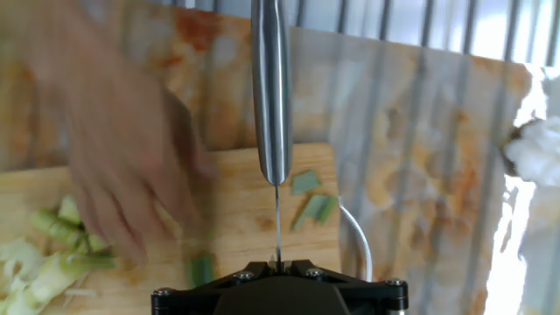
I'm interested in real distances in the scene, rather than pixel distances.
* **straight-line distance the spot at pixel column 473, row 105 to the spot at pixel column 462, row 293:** 0.183 m.
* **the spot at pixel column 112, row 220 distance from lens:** 0.295 m.
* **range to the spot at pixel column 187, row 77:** 0.380 m.
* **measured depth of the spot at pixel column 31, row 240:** 0.372 m.
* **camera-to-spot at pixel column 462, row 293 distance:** 0.389 m.
